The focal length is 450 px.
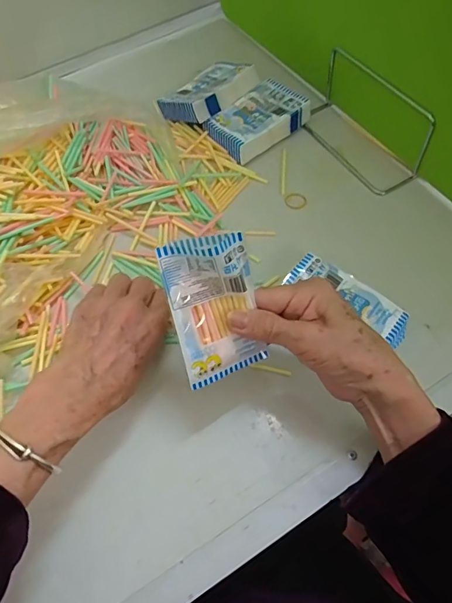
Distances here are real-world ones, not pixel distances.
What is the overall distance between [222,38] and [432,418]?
57.2 centimetres

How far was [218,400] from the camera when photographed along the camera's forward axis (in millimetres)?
368

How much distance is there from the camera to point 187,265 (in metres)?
0.295

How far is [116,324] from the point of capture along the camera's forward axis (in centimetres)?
32.7

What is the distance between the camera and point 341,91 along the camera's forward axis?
0.504m

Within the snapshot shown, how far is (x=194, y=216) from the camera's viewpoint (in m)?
0.464

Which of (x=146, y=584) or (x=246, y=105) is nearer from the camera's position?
(x=146, y=584)

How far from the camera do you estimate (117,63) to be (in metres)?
0.592

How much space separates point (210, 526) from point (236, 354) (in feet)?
0.419

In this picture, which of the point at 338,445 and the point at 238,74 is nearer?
the point at 338,445

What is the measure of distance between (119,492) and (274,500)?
0.390 feet

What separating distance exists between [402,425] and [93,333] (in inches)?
8.74

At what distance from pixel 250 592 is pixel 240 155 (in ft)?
1.392

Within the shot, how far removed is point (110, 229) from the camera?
0.462 metres

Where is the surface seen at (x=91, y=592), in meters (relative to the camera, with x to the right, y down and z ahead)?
(-0.095, 0.205, 0.316)

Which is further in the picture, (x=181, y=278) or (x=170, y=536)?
(x=170, y=536)

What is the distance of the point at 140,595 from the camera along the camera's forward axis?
31.1 centimetres

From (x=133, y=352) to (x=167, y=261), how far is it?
0.077 meters

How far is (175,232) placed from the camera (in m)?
0.456

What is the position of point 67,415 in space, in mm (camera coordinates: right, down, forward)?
(-103, 74, 291)

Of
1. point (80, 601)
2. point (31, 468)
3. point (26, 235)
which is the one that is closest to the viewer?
point (31, 468)

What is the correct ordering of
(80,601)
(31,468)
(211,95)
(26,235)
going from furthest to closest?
(211,95) > (26,235) > (80,601) > (31,468)

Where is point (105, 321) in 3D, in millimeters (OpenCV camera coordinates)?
(-88, 14, 329)
